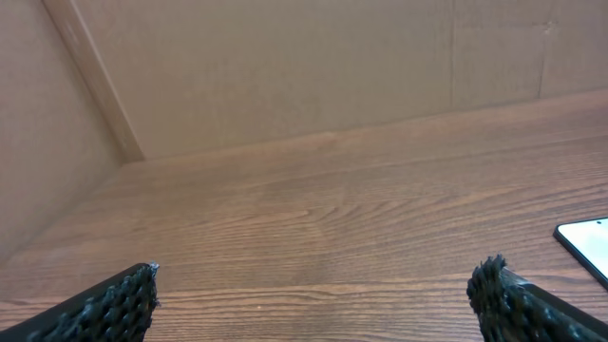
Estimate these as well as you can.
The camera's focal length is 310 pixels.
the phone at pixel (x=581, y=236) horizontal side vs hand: Right
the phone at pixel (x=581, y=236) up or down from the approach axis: Down
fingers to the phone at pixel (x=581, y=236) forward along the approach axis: 0.154 metres
